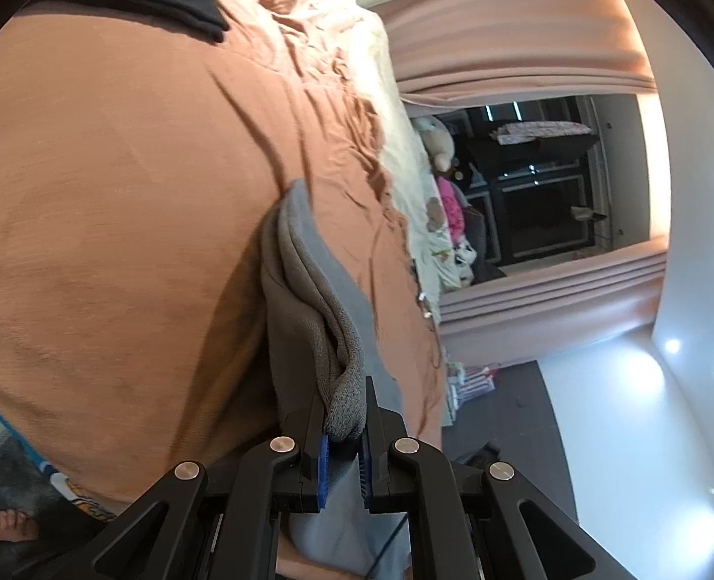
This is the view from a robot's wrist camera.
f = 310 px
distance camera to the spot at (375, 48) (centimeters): 95.2
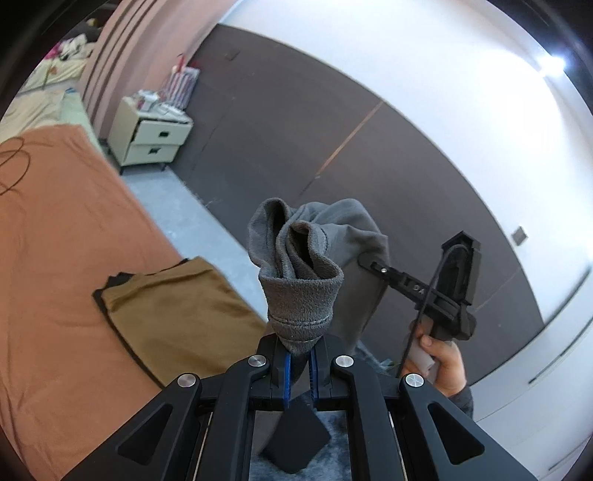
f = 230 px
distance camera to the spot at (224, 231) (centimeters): 132.6
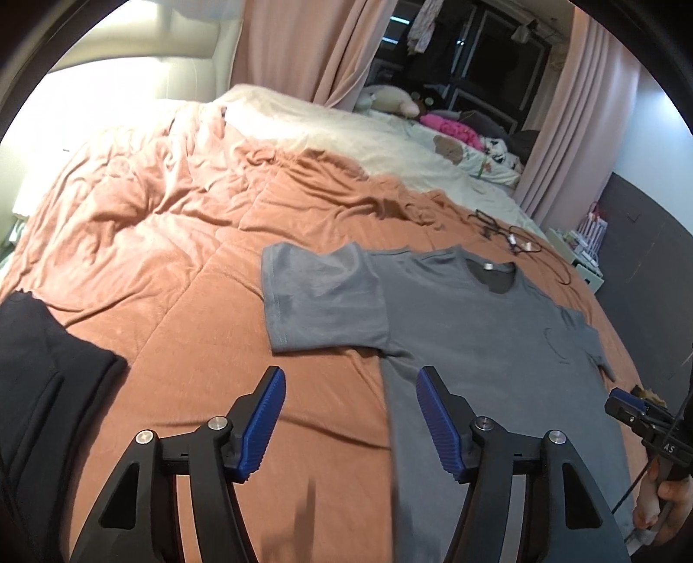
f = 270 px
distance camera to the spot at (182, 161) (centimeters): 41.5
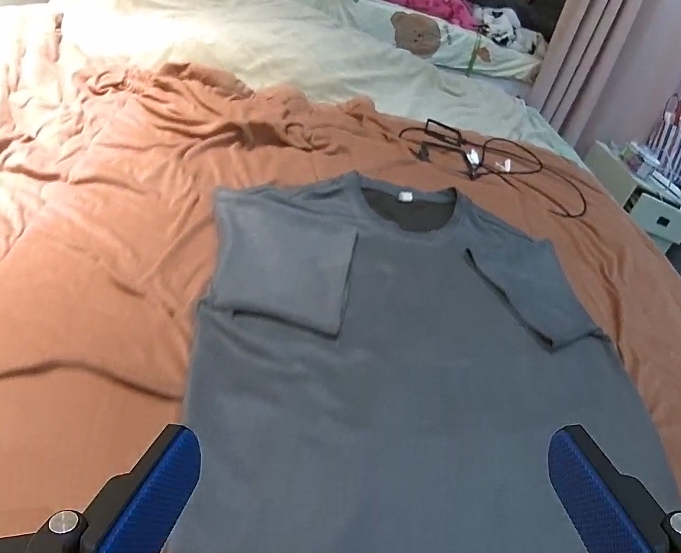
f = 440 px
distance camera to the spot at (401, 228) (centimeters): 63.0
